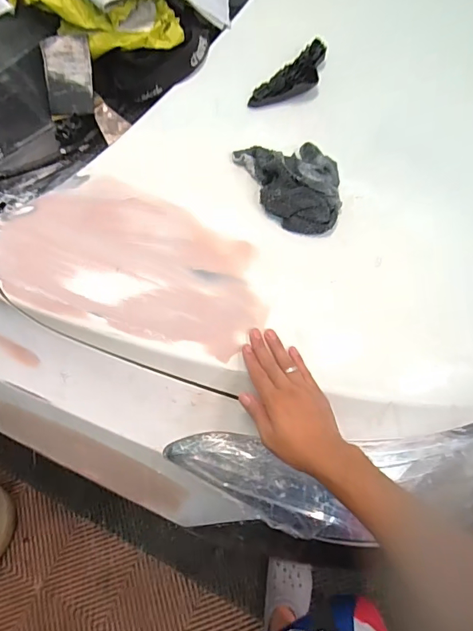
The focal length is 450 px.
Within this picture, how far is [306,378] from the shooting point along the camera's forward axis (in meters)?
0.561

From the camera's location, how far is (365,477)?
17.69 inches

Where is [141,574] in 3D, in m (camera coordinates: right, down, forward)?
(-0.265, 0.722, 1.257)

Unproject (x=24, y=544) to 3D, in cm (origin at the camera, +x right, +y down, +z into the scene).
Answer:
(-61.0, 66.1, 129.7)

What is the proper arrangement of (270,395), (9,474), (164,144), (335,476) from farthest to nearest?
(9,474) > (164,144) > (270,395) > (335,476)

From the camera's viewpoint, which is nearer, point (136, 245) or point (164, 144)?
point (136, 245)

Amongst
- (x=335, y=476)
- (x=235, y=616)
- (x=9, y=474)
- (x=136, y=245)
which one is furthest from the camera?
(x=9, y=474)

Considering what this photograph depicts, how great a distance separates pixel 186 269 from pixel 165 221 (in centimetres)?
7.3

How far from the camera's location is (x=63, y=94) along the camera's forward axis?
67.5cm

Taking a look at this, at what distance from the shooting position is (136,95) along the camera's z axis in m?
0.705

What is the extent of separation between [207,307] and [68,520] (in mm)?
1061

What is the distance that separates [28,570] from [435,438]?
1208mm

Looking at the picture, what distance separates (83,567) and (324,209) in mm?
1213

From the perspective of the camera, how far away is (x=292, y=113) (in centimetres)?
71.5

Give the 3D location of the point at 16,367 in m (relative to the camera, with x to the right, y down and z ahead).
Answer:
(-0.306, 0.072, 0.628)

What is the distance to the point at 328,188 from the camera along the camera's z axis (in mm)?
622

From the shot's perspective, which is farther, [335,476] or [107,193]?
[107,193]

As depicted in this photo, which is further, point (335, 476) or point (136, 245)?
point (136, 245)

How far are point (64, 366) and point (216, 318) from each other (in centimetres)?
21.8

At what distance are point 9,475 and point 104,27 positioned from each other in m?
1.231

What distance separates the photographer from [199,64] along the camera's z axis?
725 millimetres

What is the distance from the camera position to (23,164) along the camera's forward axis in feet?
2.206

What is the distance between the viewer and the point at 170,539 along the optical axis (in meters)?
1.298
